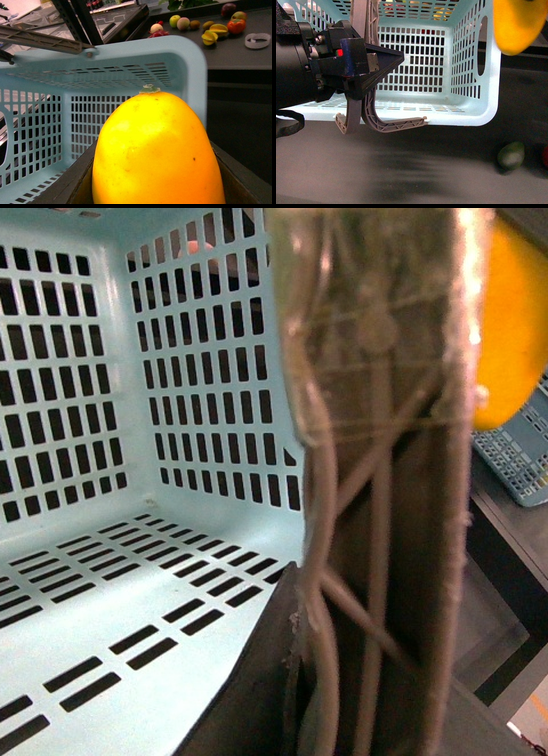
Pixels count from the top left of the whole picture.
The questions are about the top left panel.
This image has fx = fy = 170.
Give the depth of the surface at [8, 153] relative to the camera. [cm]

31.3 centimeters

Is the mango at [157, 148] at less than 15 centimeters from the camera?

yes

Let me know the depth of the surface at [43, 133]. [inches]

15.3 inches

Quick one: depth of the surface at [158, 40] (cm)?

16.4 centimeters

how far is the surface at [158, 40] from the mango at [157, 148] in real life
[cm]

12.7 centimeters

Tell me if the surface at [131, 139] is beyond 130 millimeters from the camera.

no

